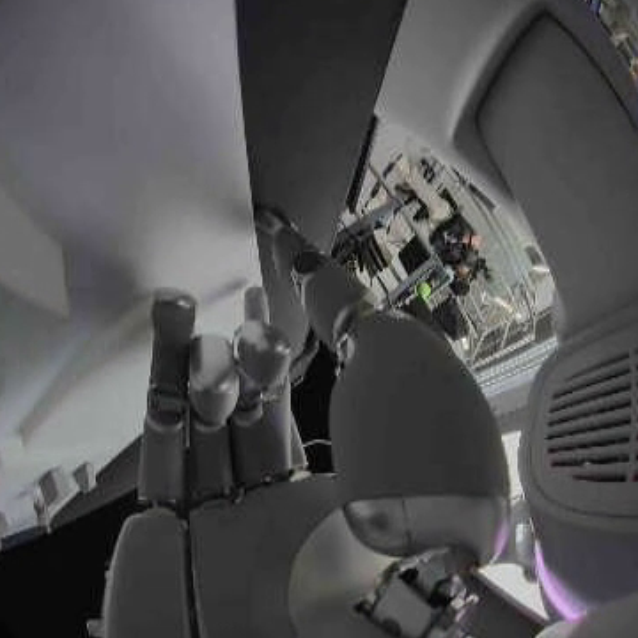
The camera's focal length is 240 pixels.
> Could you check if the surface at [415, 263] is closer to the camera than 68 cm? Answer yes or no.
no
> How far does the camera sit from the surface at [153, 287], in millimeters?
approximately 86 mm
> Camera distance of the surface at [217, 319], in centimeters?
approximately 15.2 cm
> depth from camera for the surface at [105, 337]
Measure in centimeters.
approximately 7.9 cm
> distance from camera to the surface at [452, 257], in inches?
approximately 94.4 in
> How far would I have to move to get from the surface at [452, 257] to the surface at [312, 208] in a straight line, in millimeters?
approximately 2751 mm
